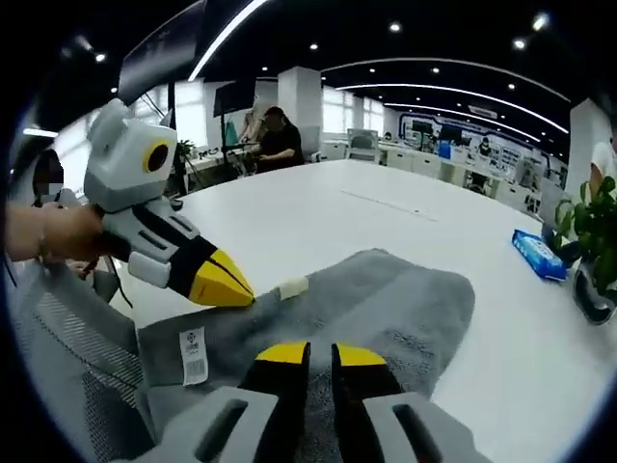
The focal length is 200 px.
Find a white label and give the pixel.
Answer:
(193, 354)

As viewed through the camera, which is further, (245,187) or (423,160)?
(423,160)

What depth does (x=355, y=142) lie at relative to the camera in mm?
2539

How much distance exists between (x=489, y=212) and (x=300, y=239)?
2.193 feet

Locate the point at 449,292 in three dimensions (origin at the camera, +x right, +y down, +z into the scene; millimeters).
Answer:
(143, 51, 181)

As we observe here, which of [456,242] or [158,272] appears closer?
[158,272]

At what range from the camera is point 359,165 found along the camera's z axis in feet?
3.53

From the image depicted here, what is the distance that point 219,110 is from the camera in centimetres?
142.6

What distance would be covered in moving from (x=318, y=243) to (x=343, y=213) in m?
0.14

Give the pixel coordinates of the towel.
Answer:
(386, 310)

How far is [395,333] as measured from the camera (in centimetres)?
15.1

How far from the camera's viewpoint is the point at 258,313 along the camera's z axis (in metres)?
0.17

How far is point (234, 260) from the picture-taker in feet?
0.95

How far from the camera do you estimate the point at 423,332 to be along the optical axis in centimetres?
14.8

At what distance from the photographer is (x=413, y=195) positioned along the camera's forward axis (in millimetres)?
594

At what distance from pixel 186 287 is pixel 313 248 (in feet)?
0.72

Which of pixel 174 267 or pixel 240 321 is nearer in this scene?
pixel 174 267

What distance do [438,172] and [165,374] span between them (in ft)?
9.23

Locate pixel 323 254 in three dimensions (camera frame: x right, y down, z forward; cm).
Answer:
(1.0, 1.3, 30.4)
